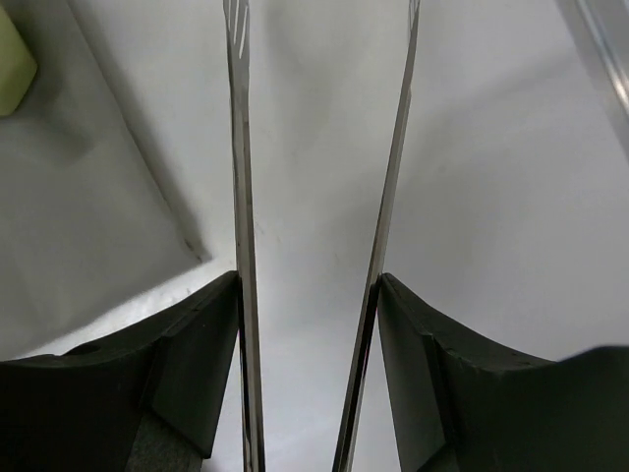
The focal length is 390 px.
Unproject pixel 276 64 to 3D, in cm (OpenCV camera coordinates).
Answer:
(-2.8, -10.2, 23.2)

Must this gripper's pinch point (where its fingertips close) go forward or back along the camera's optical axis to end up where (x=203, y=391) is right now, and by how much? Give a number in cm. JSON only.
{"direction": "back", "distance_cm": 4.4}

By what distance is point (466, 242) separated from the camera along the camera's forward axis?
23.6 centimetres

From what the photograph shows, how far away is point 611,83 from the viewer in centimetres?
24.0

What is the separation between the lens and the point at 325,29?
23.3 centimetres

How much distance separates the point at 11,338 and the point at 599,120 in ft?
1.229

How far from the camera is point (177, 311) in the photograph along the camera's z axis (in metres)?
0.102

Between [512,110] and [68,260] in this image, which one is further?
[512,110]

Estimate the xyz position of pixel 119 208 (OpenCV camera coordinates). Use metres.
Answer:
(-0.115, -0.014, 0.217)

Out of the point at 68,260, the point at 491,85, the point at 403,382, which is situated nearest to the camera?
the point at 403,382

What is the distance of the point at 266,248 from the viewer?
0.232 meters

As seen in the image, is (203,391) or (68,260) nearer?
(203,391)

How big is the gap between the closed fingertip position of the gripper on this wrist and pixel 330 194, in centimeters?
9.5

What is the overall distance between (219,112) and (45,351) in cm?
17.6

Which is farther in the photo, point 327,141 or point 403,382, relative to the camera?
point 327,141

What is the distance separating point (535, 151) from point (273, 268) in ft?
0.580

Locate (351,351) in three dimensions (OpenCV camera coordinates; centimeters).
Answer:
(1.7, 7.2, 23.4)

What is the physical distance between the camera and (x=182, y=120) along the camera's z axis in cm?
22.9

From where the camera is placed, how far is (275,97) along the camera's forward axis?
0.232 m

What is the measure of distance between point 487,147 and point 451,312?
0.104m

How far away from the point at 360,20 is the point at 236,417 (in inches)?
9.94

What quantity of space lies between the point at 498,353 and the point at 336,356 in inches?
6.67

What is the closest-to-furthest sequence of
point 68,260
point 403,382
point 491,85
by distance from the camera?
point 403,382
point 68,260
point 491,85

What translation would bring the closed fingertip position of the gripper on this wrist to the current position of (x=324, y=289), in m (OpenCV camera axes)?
(0.007, 0.015, 0.084)

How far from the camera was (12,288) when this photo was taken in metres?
0.216

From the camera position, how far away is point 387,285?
0.421 feet

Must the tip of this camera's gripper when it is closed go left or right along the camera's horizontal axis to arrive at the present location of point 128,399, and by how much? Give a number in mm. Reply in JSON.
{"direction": "left", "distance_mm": 28}
